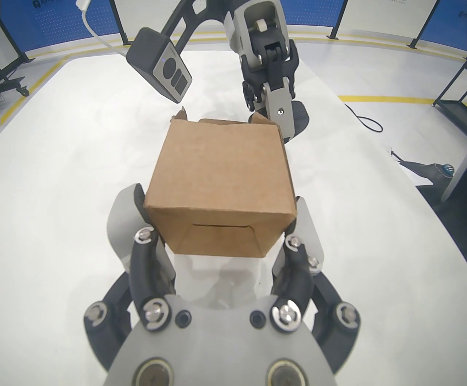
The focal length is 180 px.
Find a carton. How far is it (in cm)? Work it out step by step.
Position in the image: (223, 161)
Edge pixels: (149, 185), (293, 191)
Size in the image = sqrt((293 - 149)**2 + (191 - 185)**2) = 144 px
Real size ~ 8.2 cm
Distance = focal length * real size / size in the image = 180 * 8.2 / 144 = 10.2 cm
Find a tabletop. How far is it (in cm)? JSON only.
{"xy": [65, 176], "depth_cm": 20.2}
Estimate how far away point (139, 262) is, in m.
0.073
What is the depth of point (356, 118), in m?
0.291
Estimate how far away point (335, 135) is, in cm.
26.0
